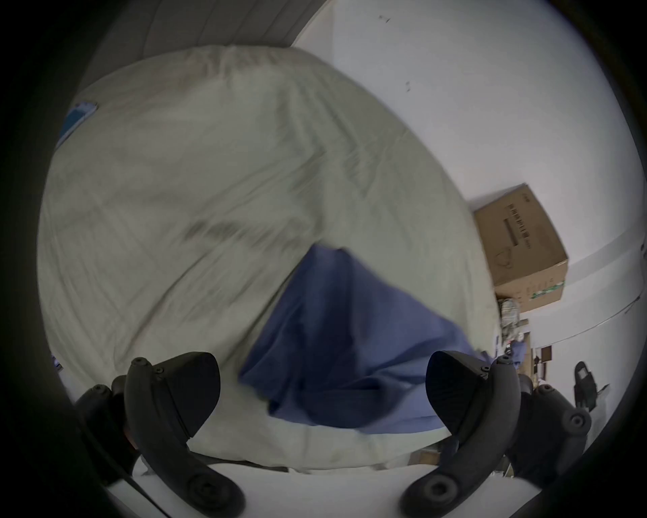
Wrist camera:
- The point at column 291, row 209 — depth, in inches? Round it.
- 6 inches
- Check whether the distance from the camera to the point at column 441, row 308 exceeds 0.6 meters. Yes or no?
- no
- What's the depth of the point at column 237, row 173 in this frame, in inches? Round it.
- 5 inches
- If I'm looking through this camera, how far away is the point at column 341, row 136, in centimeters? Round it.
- 25 centimeters
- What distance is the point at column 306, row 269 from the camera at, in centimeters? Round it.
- 14 centimeters
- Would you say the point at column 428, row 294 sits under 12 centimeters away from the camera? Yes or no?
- no
